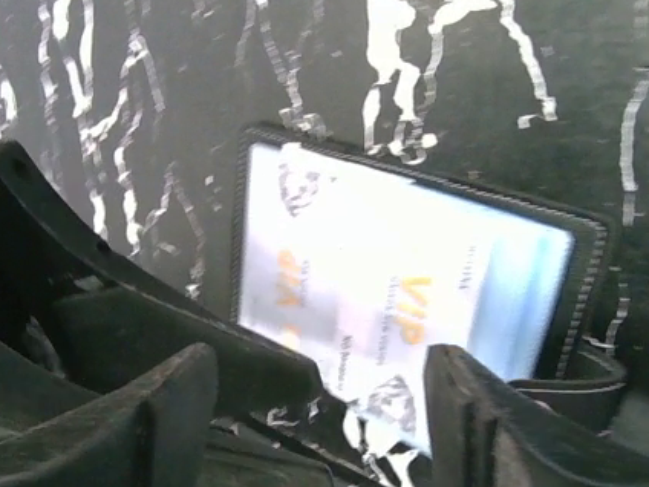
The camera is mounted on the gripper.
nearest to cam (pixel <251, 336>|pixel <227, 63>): pixel <251, 336>
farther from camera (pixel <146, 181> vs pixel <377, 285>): pixel <146, 181>
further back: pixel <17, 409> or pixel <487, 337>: pixel <487, 337>
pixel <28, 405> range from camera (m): 0.12
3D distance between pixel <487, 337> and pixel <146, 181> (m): 0.20
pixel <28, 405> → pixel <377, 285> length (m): 0.13
